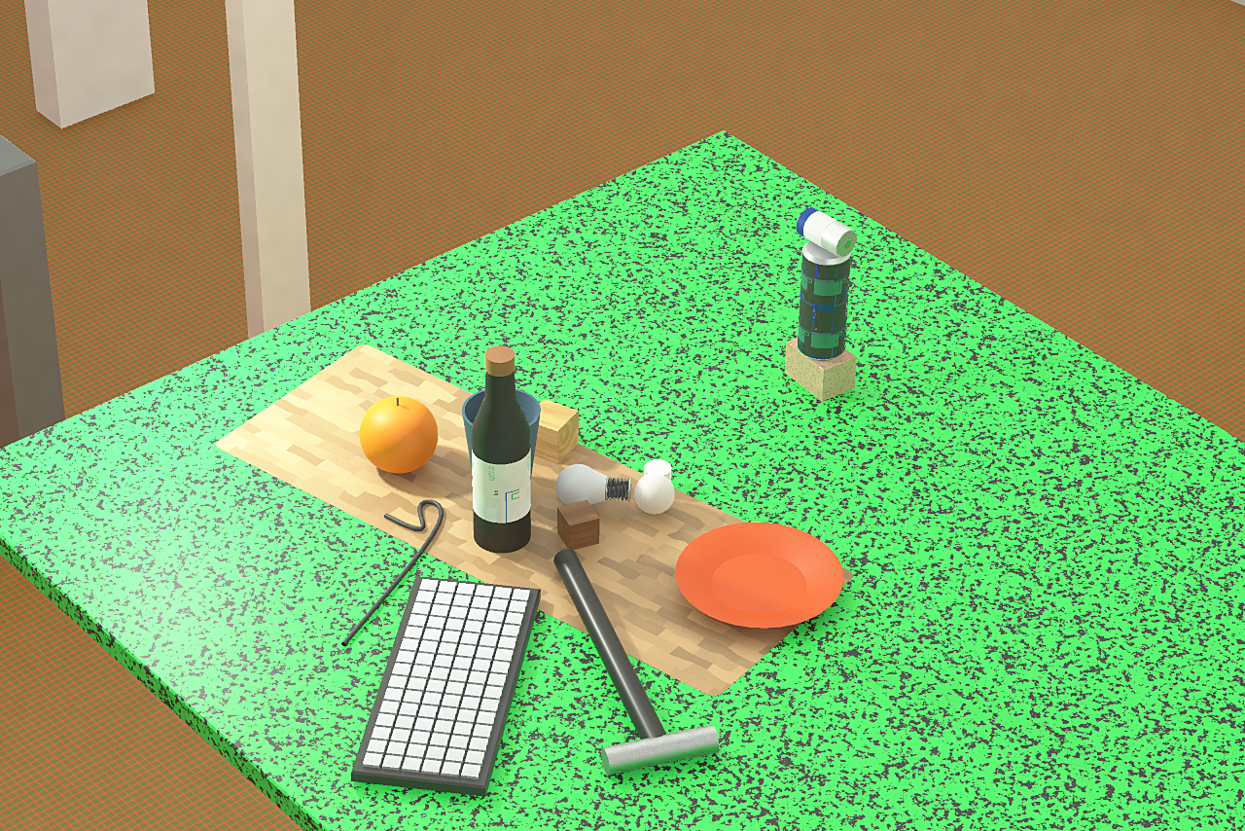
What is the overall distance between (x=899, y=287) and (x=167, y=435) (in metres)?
0.871

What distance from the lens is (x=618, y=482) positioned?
11.078 feet

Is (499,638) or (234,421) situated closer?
(499,638)

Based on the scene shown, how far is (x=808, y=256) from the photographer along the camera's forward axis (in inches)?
136.76

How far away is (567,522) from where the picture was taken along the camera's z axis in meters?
3.321

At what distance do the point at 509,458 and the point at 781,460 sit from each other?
13.91 inches

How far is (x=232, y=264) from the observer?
5.424 meters

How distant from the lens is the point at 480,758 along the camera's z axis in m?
3.051

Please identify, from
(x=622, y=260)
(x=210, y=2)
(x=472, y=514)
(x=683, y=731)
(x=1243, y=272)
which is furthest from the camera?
(x=210, y=2)

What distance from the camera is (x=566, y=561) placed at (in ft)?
10.767

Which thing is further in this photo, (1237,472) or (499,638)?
(1237,472)

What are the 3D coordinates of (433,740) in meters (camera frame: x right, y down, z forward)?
(-0.181, 0.311, 3.071)

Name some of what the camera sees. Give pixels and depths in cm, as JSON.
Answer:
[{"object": "bottle", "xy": [501, 460], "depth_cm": 326.1}]

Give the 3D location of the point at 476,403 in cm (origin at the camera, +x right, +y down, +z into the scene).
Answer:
(-15.4, -1.3, 338.3)

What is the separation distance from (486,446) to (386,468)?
197 mm

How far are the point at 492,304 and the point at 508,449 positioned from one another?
480 millimetres

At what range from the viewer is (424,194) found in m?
5.610

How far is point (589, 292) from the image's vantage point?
12.225ft
